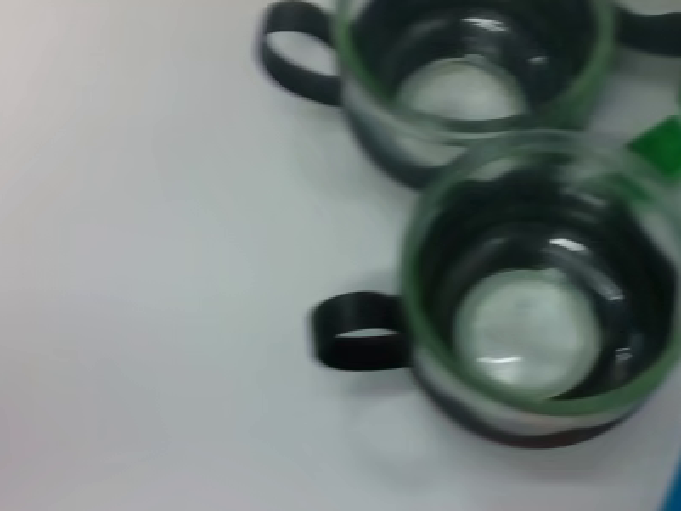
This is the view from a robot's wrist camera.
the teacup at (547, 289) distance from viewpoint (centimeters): 29.4
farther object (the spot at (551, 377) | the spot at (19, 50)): spot at (19, 50)
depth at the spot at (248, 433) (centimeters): 28.1
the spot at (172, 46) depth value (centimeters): 33.8
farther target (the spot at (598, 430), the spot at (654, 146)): spot at (654, 146)
